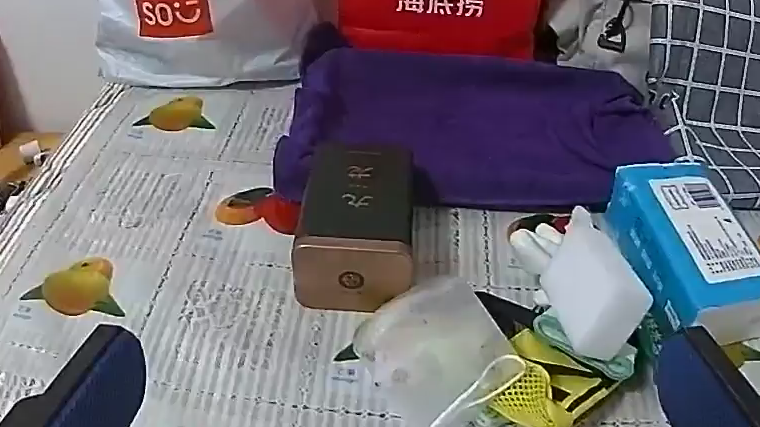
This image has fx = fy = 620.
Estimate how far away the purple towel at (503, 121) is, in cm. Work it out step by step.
Real size ≈ 36.4 cm
Opposite edges: (293, 112), (658, 128)
Apparent size = √((658 - 293)² + (128 - 112)²) = 365 px
Distance from the camera = focal length · real size / apparent size = 620 · 36.4 / 365 = 61.8 cm
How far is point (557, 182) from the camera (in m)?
0.513
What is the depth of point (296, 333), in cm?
41.2
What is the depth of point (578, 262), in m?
0.370
